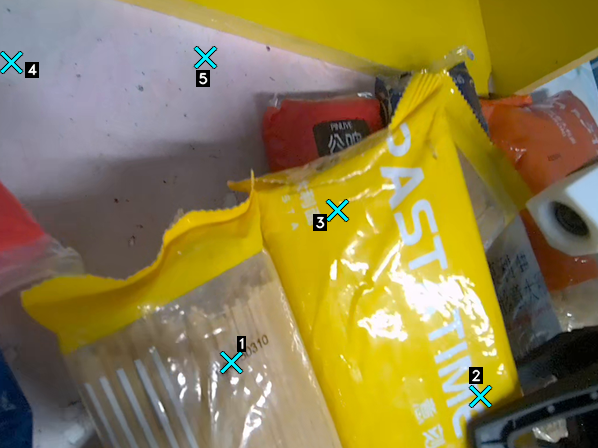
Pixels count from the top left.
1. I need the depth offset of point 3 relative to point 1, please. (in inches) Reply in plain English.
The gap is 1.4 in.
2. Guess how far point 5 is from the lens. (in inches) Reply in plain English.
The camera is 9.1 in from point 5.
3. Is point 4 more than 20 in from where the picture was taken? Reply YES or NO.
NO
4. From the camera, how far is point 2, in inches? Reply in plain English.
Roughly 6.8 in from the viewpoint.
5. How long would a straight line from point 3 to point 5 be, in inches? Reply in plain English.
5.3 in
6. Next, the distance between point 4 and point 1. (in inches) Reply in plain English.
roughly 6.5 in
